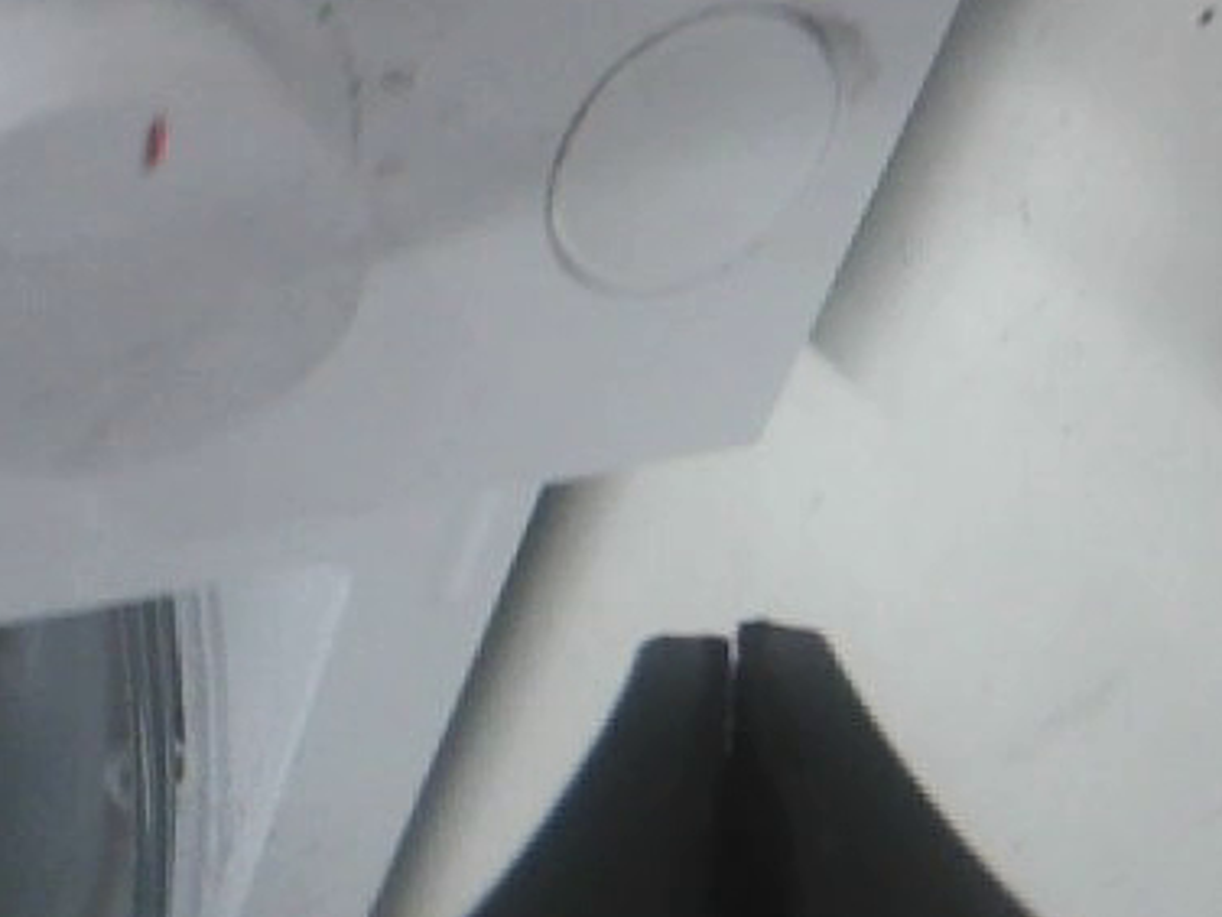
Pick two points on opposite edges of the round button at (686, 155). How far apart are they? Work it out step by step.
Actual size ≈ 3.5 cm
Edge pixels: (557, 252), (827, 50)
Size in the image = √((827 − 557)² + (252 − 50)²) = 337 px
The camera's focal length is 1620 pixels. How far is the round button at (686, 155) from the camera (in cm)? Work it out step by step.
Depth = focal length × actual size / size in the image = 1620 × 3.5 / 337 = 16.8 cm
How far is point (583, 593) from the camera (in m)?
0.270
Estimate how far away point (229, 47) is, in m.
0.116
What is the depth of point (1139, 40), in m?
0.180
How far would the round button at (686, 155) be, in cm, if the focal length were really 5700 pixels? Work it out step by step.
Depth = focal length × actual size / size in the image = 5700 × 3.5 / 337 = 59.2 cm
